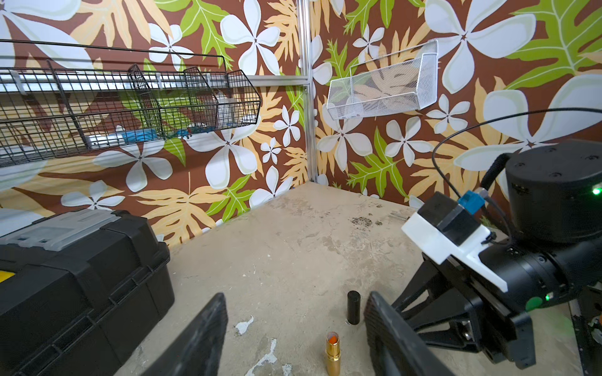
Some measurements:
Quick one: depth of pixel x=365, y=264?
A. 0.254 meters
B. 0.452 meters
B.
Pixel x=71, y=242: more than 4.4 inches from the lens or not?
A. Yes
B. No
A.
